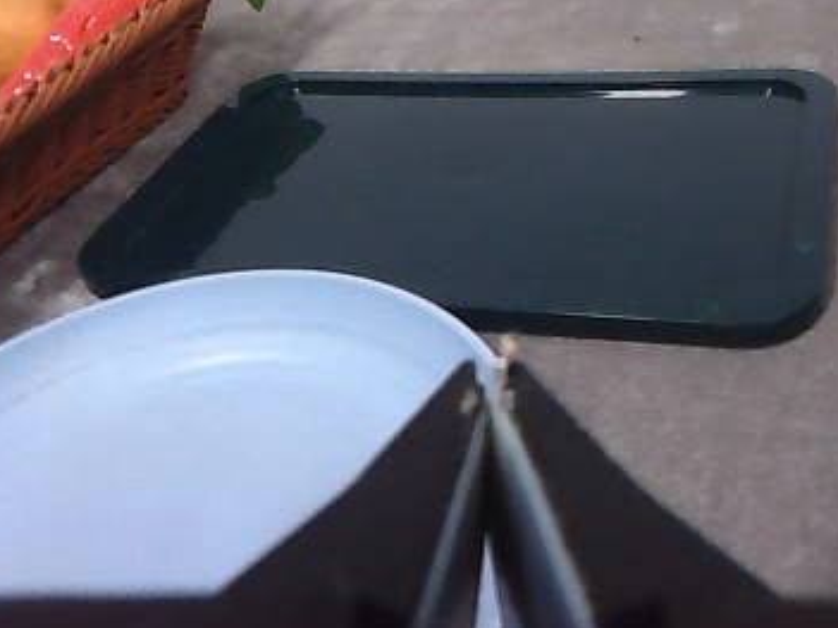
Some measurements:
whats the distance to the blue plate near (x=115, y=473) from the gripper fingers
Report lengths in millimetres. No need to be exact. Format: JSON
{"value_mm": 211}

